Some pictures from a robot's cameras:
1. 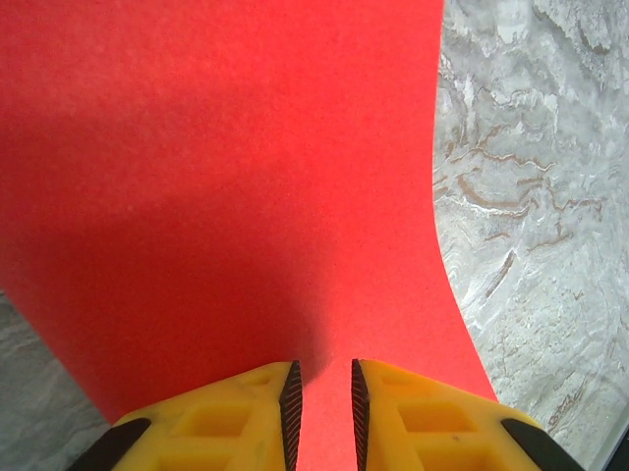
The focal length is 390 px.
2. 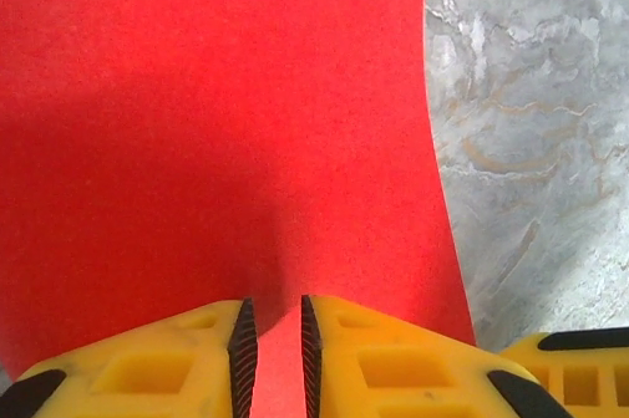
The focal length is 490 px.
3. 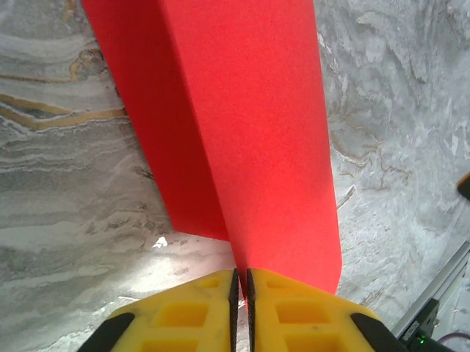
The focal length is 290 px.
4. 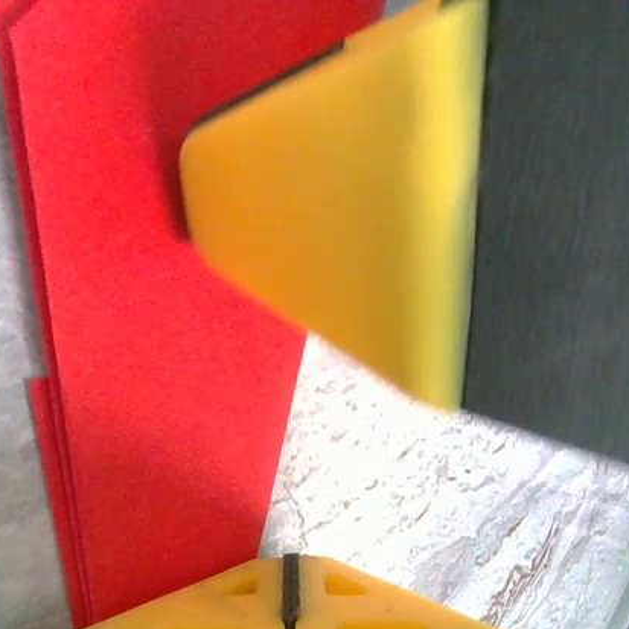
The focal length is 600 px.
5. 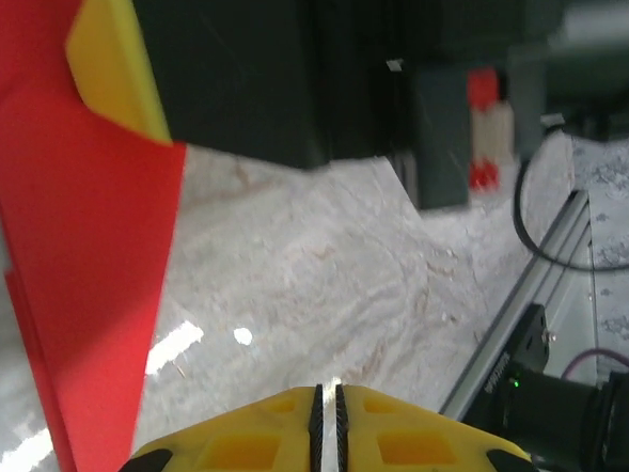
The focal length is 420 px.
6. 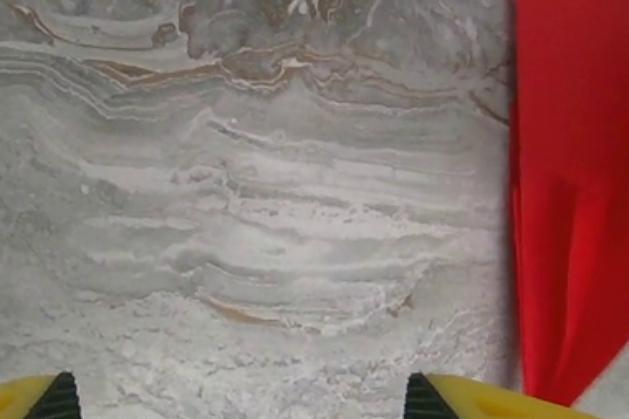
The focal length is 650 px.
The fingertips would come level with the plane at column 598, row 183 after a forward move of 6 in.
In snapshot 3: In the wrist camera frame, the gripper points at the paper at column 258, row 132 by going up.
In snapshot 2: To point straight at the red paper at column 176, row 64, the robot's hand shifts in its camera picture up.
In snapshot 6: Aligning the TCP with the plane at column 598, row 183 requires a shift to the right.
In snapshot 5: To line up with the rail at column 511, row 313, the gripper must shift right.
